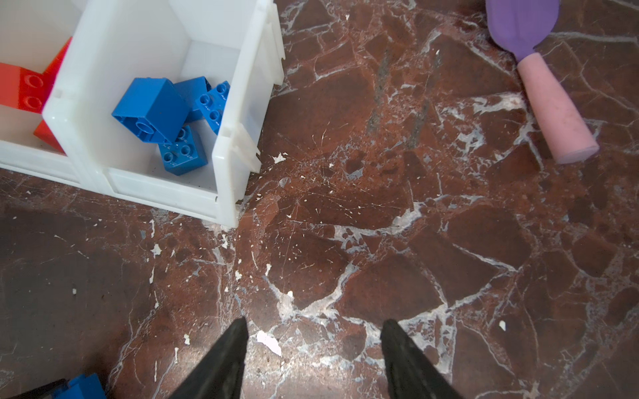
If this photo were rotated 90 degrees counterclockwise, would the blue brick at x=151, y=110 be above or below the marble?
below
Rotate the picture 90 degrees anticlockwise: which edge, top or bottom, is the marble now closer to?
top
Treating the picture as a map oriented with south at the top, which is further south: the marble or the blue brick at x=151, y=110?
the blue brick
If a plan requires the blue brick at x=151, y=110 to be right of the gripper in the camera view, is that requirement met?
no
